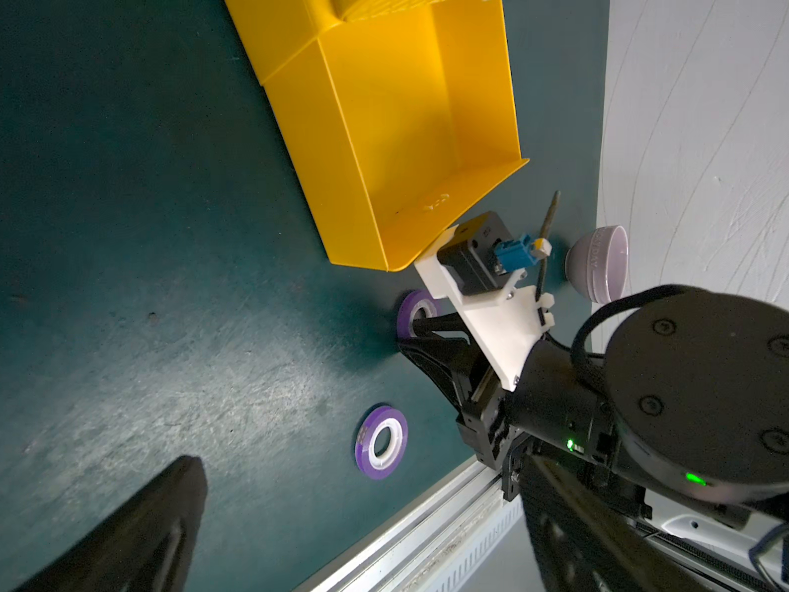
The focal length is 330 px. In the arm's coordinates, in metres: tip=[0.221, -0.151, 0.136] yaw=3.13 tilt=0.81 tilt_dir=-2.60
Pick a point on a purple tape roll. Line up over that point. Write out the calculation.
Purple tape roll: pixel (377, 466)
Going straight down, the gripper lands at: (219, 372)
Error right in the picture ≈ 0.119 m
Error up in the picture ≈ -0.098 m
Picture right, in the arm's axes = (cos(yaw), sin(yaw)) = (cos(3.13), sin(3.13)) = (-1.000, 0.012)
Picture up, in the arm's axes = (-sin(yaw), cos(yaw)) = (-0.012, -1.000)
Move = error right * picture right + error up * picture up = 0.119 * (-1.000, 0.012) + (-0.098) * (-0.012, -1.000) = (-0.118, 0.099) m
Goal = tip + move = (0.221, -0.151) + (-0.118, 0.099) = (0.103, -0.052) m
Distance to move = sqrt((-0.118)^2 + 0.099^2) = 0.154 m
Lined up before the move (within 0.02 m)? 0.154 >= 0.02, so no
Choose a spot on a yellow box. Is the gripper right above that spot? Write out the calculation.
Yellow box: pixel (390, 96)
Going straight down, the gripper lands at: (219, 372)
Error right in the picture ≈ 0.126 m
Error up in the picture ≈ 0.174 m
Picture right, in the arm's axes = (cos(yaw), sin(yaw)) = (cos(3.13), sin(3.13)) = (-1.000, 0.012)
Picture up, in the arm's axes = (-sin(yaw), cos(yaw)) = (-0.012, -1.000)
Move = error right * picture right + error up * picture up = 0.126 * (-1.000, 0.012) + 0.174 * (-0.012, -1.000) = (-0.128, -0.172) m
Goal = tip + move = (0.221, -0.151) + (-0.128, -0.172) = (0.093, -0.323) m
Distance to move = sqrt((-0.128)^2 + (-0.172)^2) = 0.214 m
Lined up (within 0.02 m)? 0.214 >= 0.02, so no
